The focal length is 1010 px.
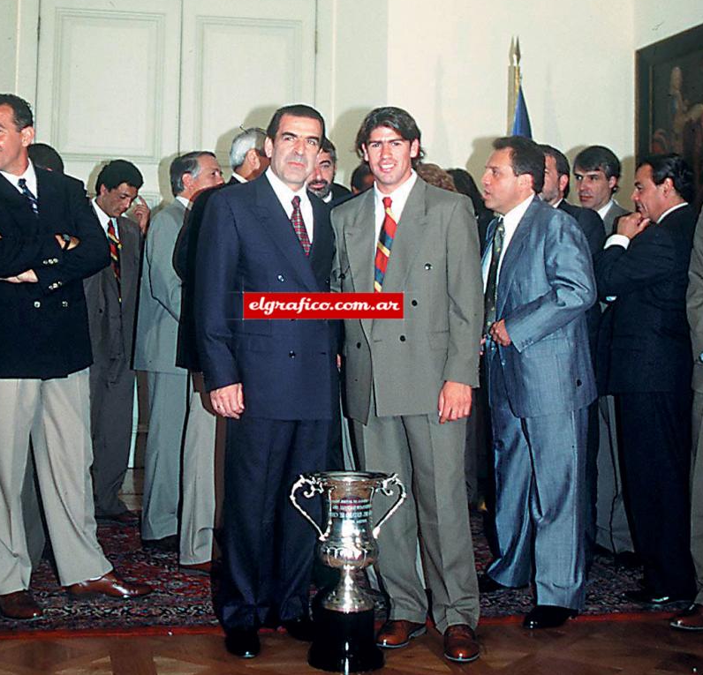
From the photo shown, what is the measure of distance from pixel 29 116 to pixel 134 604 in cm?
158

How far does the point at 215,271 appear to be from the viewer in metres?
2.81

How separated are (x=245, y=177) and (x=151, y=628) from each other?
5.46 feet

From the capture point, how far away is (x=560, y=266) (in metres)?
3.11

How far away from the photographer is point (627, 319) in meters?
3.49

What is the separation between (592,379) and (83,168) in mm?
4006

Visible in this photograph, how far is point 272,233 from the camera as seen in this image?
283cm

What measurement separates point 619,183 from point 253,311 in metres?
3.78

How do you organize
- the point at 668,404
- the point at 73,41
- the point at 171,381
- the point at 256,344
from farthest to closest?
the point at 73,41
the point at 171,381
the point at 668,404
the point at 256,344

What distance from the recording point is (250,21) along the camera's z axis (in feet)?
20.9

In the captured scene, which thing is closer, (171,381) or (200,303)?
(200,303)

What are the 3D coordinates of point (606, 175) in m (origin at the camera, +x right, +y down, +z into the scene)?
(1.06, -0.68, 4.24)

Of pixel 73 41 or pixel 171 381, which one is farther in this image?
pixel 73 41

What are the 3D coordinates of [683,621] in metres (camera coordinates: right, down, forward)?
(1.00, 0.86, 3.07)

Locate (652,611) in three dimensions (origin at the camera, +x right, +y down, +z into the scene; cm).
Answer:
(97, 89, 327)

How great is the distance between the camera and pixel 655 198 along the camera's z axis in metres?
3.54

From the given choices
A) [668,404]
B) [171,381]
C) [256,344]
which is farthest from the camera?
[171,381]

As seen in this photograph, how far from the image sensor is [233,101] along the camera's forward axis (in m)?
6.32

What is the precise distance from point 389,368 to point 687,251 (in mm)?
1213

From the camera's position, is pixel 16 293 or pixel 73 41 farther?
pixel 73 41

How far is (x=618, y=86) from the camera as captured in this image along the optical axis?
5991 mm

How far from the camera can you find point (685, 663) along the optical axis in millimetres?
2757

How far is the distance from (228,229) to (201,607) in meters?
1.26
